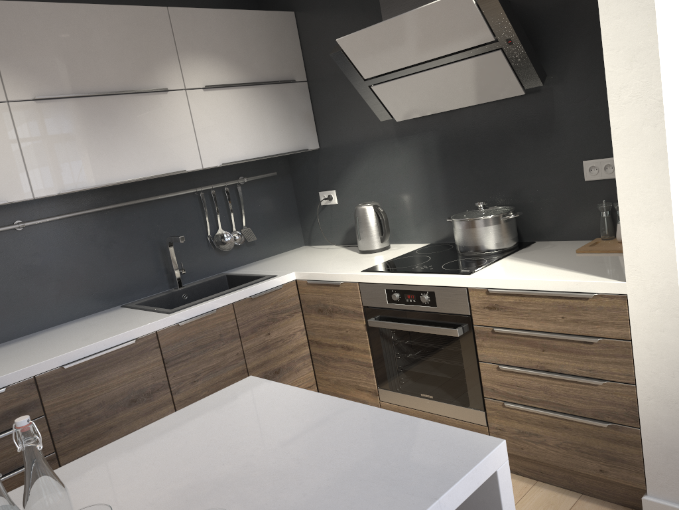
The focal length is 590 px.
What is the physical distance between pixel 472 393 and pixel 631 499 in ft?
2.17

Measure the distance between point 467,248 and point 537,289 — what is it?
563 mm

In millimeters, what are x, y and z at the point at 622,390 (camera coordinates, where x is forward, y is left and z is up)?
(1957, -943, -451)

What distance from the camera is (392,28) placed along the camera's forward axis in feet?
8.22

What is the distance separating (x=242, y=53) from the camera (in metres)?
3.17

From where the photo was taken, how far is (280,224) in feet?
12.3

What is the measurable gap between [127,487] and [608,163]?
2111 mm

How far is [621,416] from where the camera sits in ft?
6.51

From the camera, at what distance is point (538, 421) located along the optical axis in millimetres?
2221

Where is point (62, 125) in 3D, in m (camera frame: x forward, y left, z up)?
(2.53, 1.19, 0.55)

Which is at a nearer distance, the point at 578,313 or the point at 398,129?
the point at 578,313

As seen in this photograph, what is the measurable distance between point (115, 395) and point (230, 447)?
1.35m

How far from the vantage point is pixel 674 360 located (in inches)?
71.5

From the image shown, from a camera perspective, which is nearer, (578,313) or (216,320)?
(578,313)

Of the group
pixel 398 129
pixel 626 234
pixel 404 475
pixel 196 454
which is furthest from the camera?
pixel 398 129

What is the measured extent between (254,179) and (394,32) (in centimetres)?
137

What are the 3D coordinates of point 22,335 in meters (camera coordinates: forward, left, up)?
(2.71, 1.46, -0.37)

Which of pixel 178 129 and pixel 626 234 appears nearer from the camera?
pixel 626 234

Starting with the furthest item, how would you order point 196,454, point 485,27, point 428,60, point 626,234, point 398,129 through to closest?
point 398,129 > point 428,60 > point 485,27 > point 626,234 > point 196,454

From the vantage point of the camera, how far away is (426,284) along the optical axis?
8.02 feet

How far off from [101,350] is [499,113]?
1995 mm

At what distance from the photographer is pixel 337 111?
338cm

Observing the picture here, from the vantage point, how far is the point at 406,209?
320cm
